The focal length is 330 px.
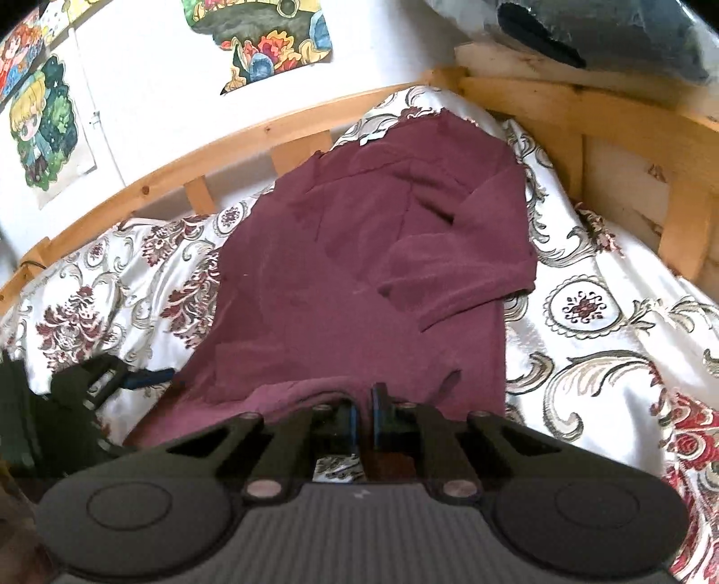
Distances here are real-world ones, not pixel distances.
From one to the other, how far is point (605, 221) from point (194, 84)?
2.437ft

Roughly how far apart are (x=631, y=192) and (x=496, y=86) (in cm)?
26.8

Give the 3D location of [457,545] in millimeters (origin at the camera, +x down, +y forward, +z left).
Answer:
(36, 41, -14)

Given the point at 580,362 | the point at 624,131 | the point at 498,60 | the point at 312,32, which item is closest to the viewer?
the point at 580,362

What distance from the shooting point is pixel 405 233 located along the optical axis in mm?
361

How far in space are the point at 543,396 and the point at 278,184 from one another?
19.80 inches

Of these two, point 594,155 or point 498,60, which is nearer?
point 594,155

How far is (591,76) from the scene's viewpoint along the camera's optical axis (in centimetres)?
21.2

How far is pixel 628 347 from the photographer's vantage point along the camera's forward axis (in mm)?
157

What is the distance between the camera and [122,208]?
558 millimetres

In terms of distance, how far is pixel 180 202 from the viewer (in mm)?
600

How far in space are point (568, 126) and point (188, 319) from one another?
547 mm

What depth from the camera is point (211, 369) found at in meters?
0.345

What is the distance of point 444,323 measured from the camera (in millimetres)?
267

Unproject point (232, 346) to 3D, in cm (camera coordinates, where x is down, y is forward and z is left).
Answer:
(3.8, 35.2, 14.8)

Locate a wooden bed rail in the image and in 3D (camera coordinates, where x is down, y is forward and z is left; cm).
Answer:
(202, 152), at (-30.7, 53.3, 31.1)

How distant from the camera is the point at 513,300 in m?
0.270

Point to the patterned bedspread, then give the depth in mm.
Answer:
[606,314], 193 mm

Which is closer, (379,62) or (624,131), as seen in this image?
(624,131)
